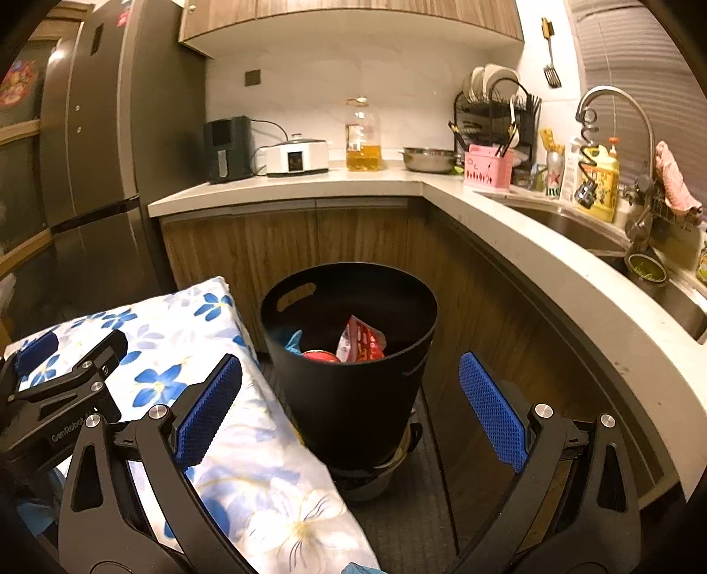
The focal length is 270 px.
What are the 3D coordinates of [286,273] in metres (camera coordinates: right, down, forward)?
(-0.224, -0.025, 0.924)

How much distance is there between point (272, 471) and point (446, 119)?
1.51 m

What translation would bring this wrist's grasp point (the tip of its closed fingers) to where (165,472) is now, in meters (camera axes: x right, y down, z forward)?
(-0.050, 0.014, -0.085)

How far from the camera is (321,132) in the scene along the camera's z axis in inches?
46.32

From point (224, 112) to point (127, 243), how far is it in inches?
33.45

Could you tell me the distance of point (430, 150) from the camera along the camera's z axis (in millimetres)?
1019

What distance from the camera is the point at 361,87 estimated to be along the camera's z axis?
3.530 ft

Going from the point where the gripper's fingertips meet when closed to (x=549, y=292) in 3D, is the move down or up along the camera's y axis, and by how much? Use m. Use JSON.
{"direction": "up", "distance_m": 0.024}

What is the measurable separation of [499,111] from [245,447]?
4.337ft

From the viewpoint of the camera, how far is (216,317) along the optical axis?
0.43 meters

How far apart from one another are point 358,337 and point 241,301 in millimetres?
691

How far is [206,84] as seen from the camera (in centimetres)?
99.0

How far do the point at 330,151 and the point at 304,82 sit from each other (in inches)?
15.78

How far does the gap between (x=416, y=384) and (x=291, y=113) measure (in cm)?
131.0

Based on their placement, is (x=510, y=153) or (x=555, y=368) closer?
(x=555, y=368)

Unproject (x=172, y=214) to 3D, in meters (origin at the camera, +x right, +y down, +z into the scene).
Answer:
(-0.641, -0.241, 0.797)

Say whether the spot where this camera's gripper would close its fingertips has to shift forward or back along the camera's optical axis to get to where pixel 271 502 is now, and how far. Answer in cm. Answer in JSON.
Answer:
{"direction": "forward", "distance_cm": 4.1}

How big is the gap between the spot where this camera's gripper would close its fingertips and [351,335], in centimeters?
32.8

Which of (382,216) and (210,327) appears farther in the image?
(382,216)

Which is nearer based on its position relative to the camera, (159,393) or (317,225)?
(159,393)

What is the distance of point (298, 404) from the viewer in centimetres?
29.6

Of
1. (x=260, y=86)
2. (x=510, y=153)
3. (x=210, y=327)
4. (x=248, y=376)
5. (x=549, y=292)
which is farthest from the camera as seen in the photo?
(x=260, y=86)

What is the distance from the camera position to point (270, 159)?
985 millimetres

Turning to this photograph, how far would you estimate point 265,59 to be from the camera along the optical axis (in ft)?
3.19

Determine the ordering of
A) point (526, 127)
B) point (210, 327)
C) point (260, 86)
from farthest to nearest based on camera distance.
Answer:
point (260, 86), point (526, 127), point (210, 327)

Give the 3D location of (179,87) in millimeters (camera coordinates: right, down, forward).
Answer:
(-760, -860, 773)

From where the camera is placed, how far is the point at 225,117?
109.9 cm
